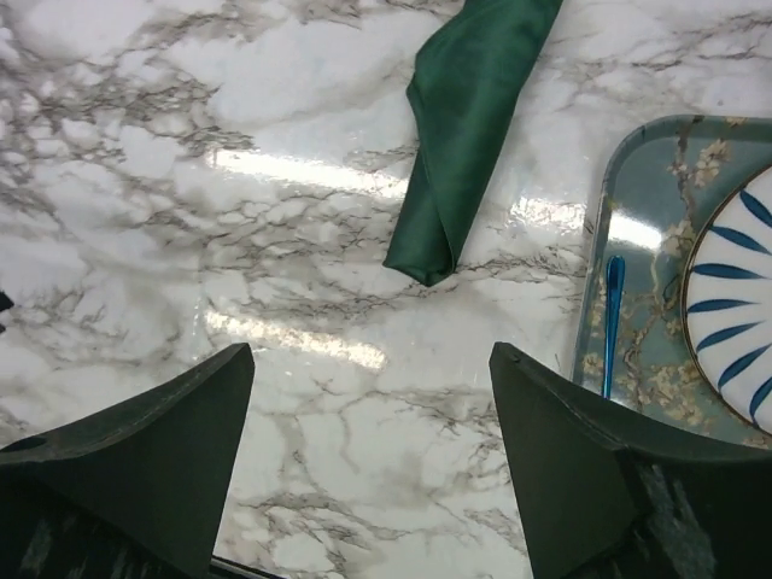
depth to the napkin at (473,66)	31 centimeters.
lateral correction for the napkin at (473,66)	Right: 6 centimeters.
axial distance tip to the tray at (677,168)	18 centimeters.
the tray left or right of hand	Right.
